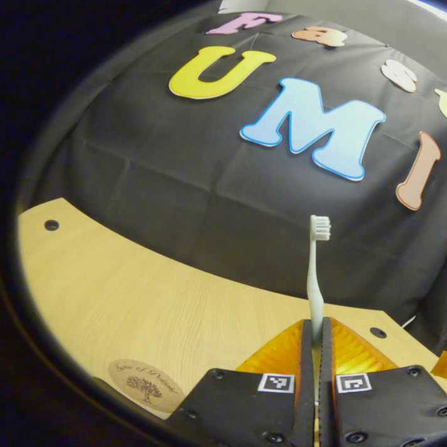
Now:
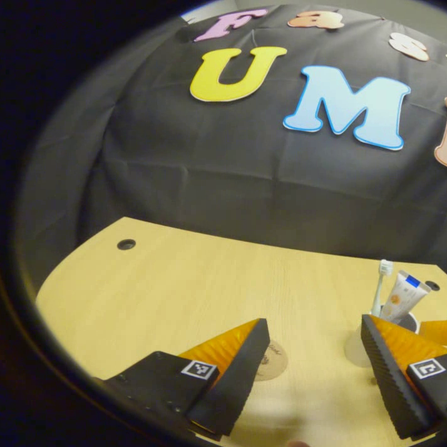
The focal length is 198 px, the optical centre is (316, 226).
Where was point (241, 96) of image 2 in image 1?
[210, 96]
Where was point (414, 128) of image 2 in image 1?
[379, 159]
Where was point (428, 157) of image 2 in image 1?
[389, 193]
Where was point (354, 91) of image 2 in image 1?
[325, 110]
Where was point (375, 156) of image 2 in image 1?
[330, 183]
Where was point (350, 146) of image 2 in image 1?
[305, 169]
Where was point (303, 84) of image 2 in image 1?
[276, 95]
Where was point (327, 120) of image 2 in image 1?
[287, 136]
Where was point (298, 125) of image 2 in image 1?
[255, 137]
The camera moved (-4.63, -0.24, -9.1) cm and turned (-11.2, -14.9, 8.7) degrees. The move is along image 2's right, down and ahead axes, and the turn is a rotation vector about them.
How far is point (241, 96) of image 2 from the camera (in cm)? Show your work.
In image 1: (210, 96)
Lens distortion: too large to triangulate
Depth ≈ 55.1 cm
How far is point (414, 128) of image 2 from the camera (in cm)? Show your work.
In image 1: (379, 159)
Lens distortion: too large to triangulate
Depth ≈ 58.7 cm
